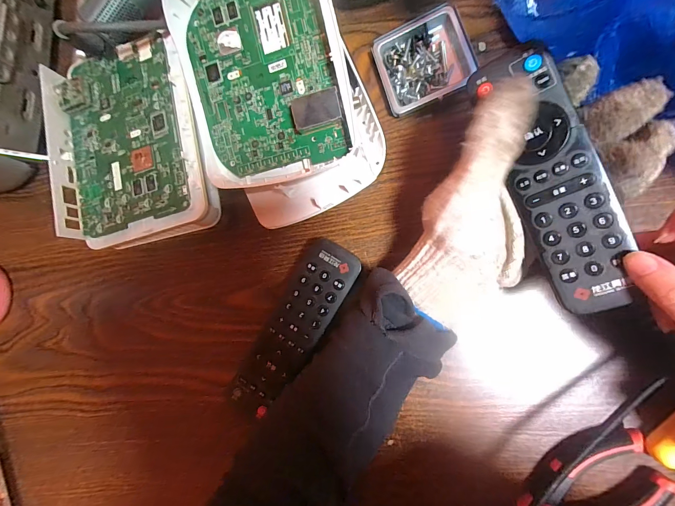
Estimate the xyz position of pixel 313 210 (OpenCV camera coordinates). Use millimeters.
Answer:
(-21, -36, 272)

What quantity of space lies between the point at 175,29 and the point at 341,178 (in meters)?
0.180

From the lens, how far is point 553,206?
0.183 m

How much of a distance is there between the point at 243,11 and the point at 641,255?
31.8cm

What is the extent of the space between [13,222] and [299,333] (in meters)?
0.307

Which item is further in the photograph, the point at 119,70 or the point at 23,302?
the point at 23,302

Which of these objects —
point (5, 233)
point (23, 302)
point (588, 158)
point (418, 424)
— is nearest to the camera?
point (588, 158)

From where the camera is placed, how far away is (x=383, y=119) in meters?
0.270

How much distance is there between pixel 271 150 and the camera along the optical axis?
0.861 ft

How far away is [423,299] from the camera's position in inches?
8.08

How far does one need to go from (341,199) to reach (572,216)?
0.160 metres

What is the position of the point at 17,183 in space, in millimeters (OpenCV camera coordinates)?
(-324, -70, 319)

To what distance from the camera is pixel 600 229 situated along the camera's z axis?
177mm

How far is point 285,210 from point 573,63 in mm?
214

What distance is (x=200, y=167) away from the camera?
259mm

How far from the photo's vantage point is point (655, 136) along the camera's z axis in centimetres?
16.4

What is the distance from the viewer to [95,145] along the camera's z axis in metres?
0.265

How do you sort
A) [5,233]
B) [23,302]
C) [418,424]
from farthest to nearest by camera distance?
[23,302]
[5,233]
[418,424]

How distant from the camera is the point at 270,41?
258 millimetres

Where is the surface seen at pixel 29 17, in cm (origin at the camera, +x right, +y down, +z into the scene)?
(-27.0, -20.7, 27.7)

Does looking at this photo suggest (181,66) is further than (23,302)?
No

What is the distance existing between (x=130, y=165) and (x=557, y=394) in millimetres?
381
